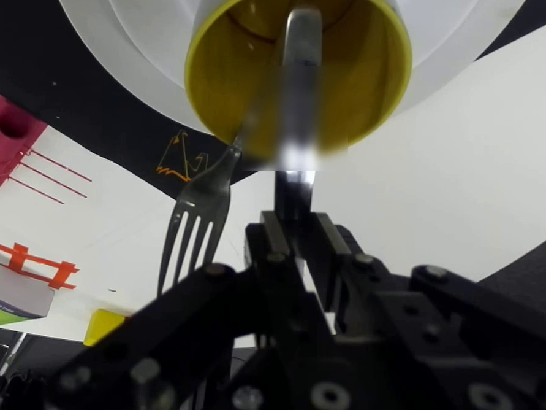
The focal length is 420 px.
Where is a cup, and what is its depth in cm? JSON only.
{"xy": [253, 25], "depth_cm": 23.1}
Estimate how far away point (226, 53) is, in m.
0.207
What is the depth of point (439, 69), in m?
0.244
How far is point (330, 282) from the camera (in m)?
0.135
